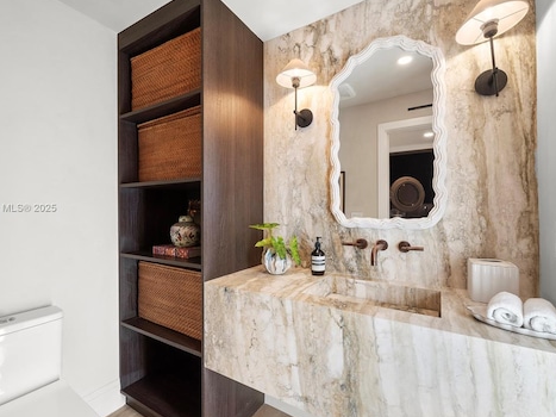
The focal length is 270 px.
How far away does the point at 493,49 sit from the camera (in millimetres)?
1149

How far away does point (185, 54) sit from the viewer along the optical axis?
5.06ft

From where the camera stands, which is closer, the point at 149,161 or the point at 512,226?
the point at 512,226

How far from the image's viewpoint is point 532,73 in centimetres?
112

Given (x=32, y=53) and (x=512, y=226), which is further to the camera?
(x=32, y=53)

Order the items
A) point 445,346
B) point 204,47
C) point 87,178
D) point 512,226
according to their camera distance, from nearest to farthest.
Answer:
point 445,346 < point 512,226 < point 204,47 < point 87,178

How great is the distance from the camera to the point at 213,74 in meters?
1.41

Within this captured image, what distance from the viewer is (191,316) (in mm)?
1520

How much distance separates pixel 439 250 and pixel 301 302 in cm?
73

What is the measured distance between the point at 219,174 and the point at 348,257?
2.76 ft

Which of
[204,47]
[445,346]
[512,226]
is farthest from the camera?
[204,47]

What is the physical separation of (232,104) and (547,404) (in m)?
1.69

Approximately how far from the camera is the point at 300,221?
167 cm

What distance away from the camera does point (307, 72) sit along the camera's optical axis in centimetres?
149

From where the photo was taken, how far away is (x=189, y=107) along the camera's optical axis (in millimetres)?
1674

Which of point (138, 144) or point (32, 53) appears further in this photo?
point (138, 144)

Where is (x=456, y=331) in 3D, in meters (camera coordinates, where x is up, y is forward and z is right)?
(-0.38, 0.83, 0.55)

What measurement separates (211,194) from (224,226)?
0.20 metres

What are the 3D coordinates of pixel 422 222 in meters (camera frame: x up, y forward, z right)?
(-0.07, 1.31, 0.71)

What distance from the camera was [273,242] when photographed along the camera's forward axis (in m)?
1.48

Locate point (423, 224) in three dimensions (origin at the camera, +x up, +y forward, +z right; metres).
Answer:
(-0.08, 1.31, 0.71)

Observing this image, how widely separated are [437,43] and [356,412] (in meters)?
1.64

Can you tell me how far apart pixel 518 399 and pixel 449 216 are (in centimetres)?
74
